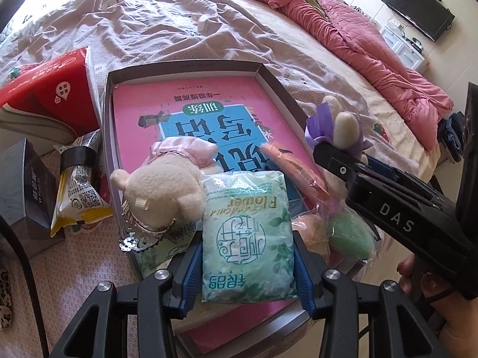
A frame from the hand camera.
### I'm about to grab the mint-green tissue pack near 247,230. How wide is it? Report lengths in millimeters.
~46 mm.

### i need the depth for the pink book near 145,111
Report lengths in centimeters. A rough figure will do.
~19 cm.

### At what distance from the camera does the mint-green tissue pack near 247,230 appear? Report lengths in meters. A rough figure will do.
~0.10 m.

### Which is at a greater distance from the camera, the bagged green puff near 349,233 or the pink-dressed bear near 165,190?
The bagged green puff.

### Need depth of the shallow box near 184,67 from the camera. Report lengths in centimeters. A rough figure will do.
~22 cm.

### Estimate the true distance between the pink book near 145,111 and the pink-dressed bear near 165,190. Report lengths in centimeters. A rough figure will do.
~15 cm.

